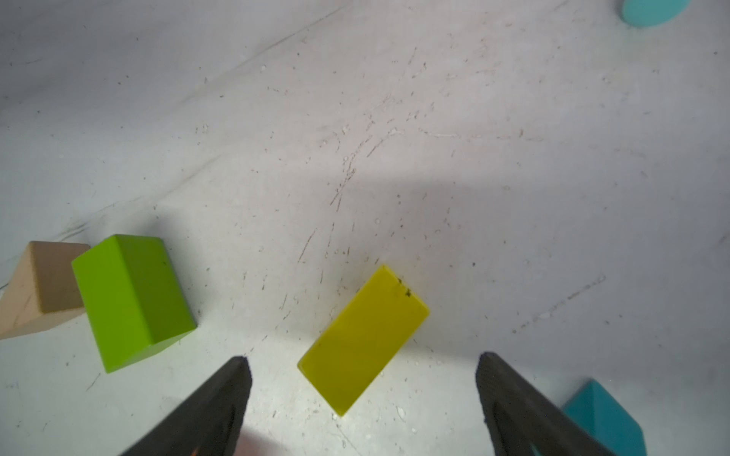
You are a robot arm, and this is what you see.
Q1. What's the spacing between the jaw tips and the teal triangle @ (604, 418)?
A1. Approximately 11.6 cm.

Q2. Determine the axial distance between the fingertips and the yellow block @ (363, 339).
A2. Approximately 2.0 cm.

